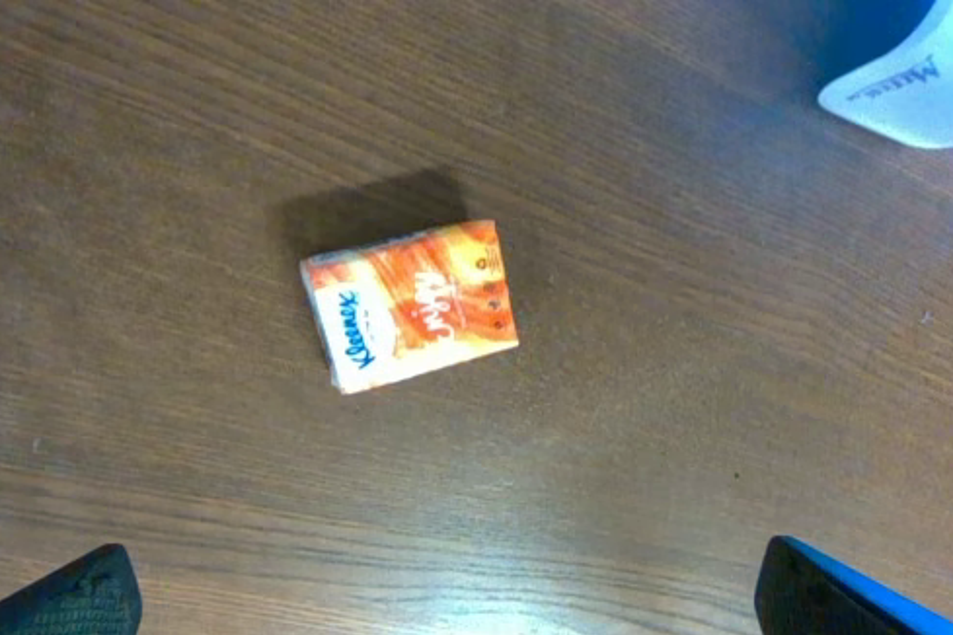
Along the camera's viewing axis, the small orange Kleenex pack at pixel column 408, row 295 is 240 mm out.
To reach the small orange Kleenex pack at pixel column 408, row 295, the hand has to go left.
